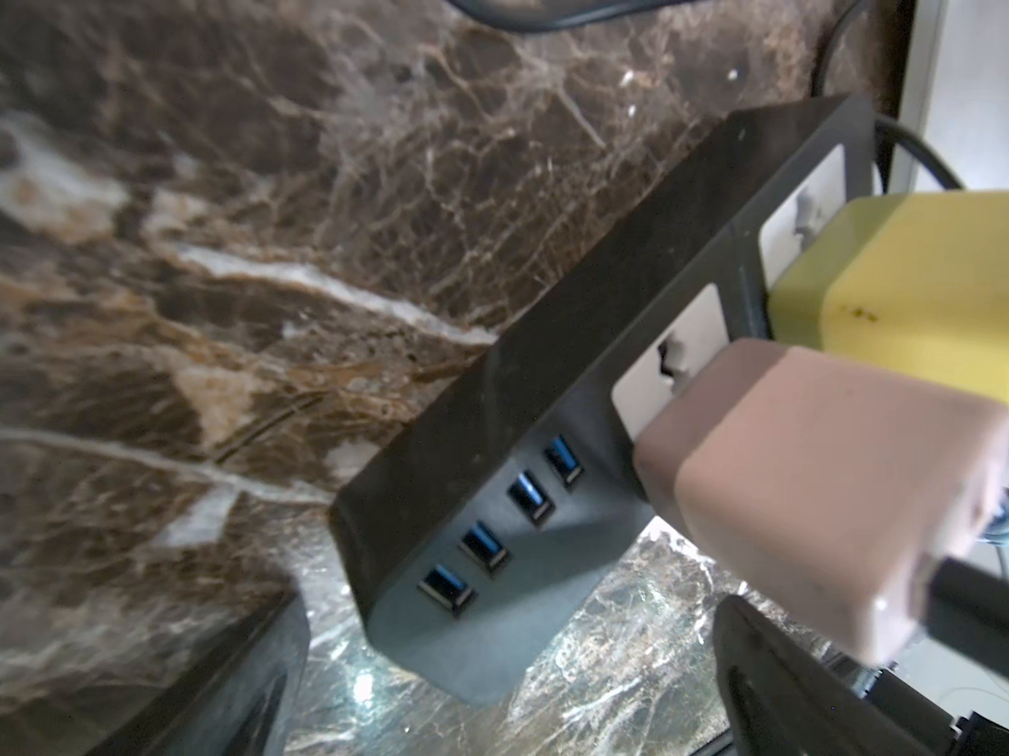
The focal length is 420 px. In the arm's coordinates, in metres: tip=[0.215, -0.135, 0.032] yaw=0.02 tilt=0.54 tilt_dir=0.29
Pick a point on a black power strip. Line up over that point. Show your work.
Black power strip: at (491, 515)
Spot straight below the gripper: (504, 616)
Error right in the image ≈ -0.006 m
Error up in the image ≈ 0.031 m
Image right, in the arm's axes = (cos(yaw), sin(yaw)) = (cos(0.02), sin(0.02)) = (1.000, 0.020)
Image up, in the arm's axes = (-sin(yaw), cos(yaw)) = (-0.020, 1.000)
Move = error right · image right + error up · image up = -0.006 · (1.000, 0.020) + 0.031 · (-0.020, 1.000) = (-0.007, 0.031) m
Goal = tip + move = (0.215, -0.135) + (-0.007, 0.031) = (0.208, -0.104) m
Length of the move = √((-0.007)² + 0.031²) = 0.032 m
Lined up before the move (within 0.02 m)? 0.032 ≥ 0.02, so no
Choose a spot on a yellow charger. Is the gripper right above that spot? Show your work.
Yellow charger: at (958, 290)
Spot straight below the gripper: (504, 616)
Error right in the image ≈ 0.079 m
Error up in the image ≈ 0.066 m
Image right, in the arm's axes = (cos(yaw), sin(yaw)) = (cos(0.02), sin(0.02)) = (1.000, 0.020)
Image up, in the arm's axes = (-sin(yaw), cos(yaw)) = (-0.020, 1.000)
Move = error right · image right + error up · image up = 0.079 · (1.000, 0.020) + 0.066 · (-0.020, 1.000) = (0.078, 0.068) m
Goal = tip + move = (0.215, -0.135) + (0.078, 0.068) = (0.293, -0.067) m
Length of the move = √(0.078² + 0.068²) = 0.103 m
Lined up (within 0.02 m)? 0.103 ≥ 0.02, so no
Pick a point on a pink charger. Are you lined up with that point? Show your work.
Pink charger: at (823, 468)
Spot straight below the gripper: (504, 616)
Error right in the image ≈ 0.037 m
Error up in the image ≈ 0.043 m
Image right, in the arm's axes = (cos(yaw), sin(yaw)) = (cos(0.02), sin(0.02)) = (1.000, 0.020)
Image up, in the arm's axes = (-sin(yaw), cos(yaw)) = (-0.020, 1.000)
Move = error right · image right + error up · image up = 0.037 · (1.000, 0.020) + 0.043 · (-0.020, 1.000) = (0.036, 0.044) m
Goal = tip + move = (0.215, -0.135) + (0.036, 0.044) = (0.251, -0.091) m
Length of the move = √(0.036² + 0.044²) = 0.057 m
Lined up (within 0.02 m)? 0.057 ≥ 0.02, so no
